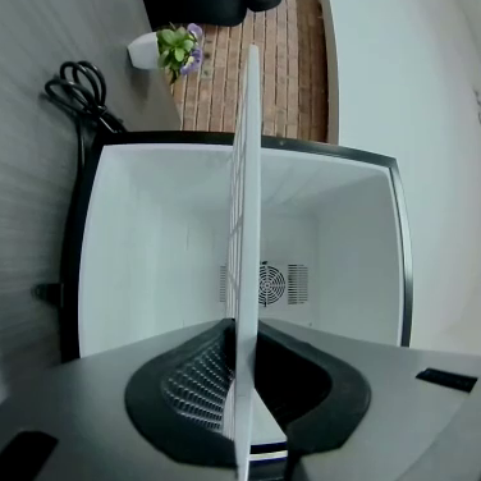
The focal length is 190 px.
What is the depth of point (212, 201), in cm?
38.1
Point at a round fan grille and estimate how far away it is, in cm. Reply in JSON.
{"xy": [270, 280], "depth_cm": 40.2}
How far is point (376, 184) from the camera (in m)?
0.256
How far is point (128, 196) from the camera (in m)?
0.272
